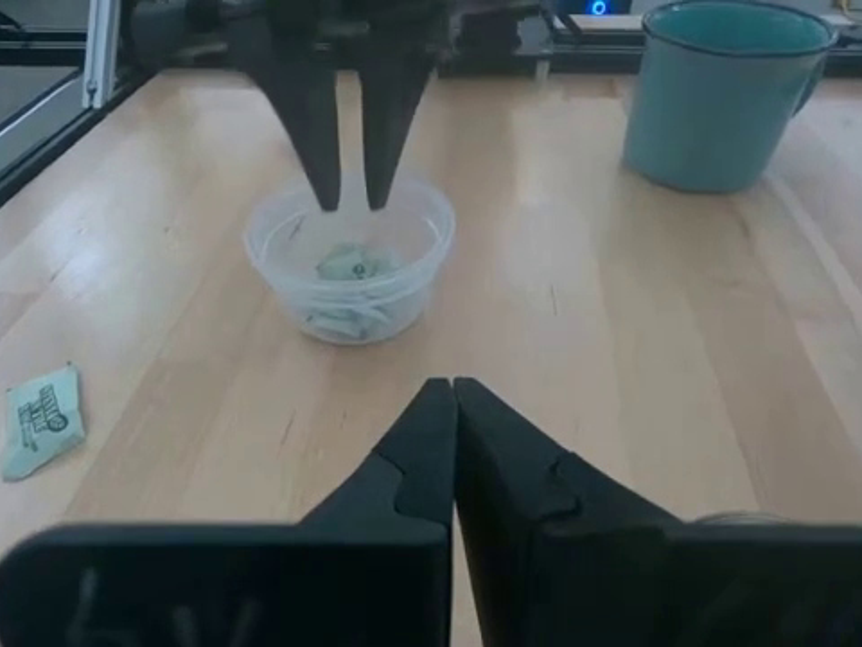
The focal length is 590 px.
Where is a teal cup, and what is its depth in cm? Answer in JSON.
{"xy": [737, 101], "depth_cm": 35.4}
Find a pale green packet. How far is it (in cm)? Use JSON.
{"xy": [45, 423], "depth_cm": 27.2}
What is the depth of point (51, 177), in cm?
45.8
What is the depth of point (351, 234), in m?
0.349
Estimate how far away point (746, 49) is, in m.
0.397
